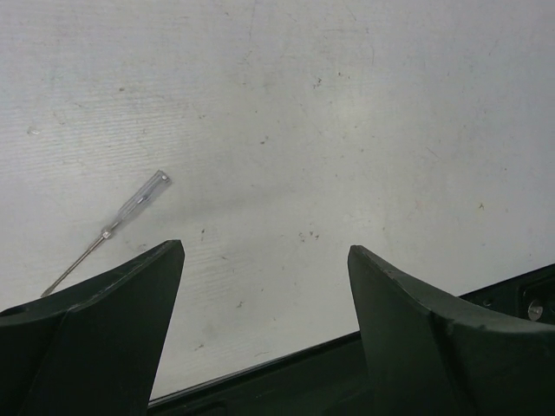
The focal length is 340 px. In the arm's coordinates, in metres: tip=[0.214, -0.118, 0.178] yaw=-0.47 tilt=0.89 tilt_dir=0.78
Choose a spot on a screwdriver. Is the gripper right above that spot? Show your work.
Screwdriver: at (160, 181)
Going straight down, the gripper lands at: (204, 221)
Gap right in the picture: about -0.038 m
Gap up in the picture: about 0.035 m
Picture right, in the arm's axes = (cos(yaw), sin(yaw)) = (cos(-0.47), sin(-0.47)) = (0.892, -0.453)
Picture up, in the arm's axes = (-sin(yaw), cos(yaw)) = (0.453, 0.892)
Move = gap right * picture right + gap up * picture up = -0.038 * (0.892, -0.453) + 0.035 * (0.453, 0.892) = (-0.018, 0.048) m
New position = tip + move = (0.214, -0.118) + (-0.018, 0.048) = (0.196, -0.070) m
Length of the move = sqrt((-0.018)^2 + 0.048^2) = 0.051 m
Lined up (within 0.02 m)? 0.051 >= 0.02, so no
